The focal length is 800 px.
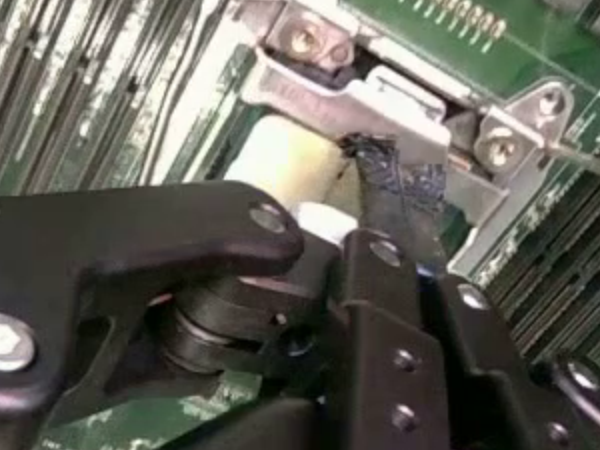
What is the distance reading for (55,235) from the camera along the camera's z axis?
8.8 cm

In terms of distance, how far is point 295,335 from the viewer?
11.4 cm

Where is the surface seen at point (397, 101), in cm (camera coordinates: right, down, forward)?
(1.9, -2.4, 15.5)

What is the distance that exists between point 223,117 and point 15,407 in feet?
0.336

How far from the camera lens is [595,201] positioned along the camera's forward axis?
6.70 inches

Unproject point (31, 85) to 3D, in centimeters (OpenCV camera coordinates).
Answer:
(-5.3, -2.8, 15.9)

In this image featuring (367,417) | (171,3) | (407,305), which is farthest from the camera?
(171,3)

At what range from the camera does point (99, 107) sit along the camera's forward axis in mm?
162

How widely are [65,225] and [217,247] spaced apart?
20 mm

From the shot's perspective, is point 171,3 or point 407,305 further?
point 171,3

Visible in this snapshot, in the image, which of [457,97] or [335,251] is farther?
[457,97]

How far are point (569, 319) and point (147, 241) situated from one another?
12.5 cm

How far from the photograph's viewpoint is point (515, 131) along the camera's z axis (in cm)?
16.1

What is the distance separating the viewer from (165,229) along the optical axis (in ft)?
0.325

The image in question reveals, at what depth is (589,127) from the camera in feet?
0.542

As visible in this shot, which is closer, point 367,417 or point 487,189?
point 367,417

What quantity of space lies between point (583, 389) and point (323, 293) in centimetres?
4.0

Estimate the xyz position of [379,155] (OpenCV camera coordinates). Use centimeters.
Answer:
(1.6, -1.4, 15.6)

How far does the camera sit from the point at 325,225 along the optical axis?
135 mm

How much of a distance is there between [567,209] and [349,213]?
0.053 meters

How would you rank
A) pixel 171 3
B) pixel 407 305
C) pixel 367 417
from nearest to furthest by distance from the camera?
pixel 367 417 < pixel 407 305 < pixel 171 3

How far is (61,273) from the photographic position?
0.083m

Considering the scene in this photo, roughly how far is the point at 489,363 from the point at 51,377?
0.197 ft
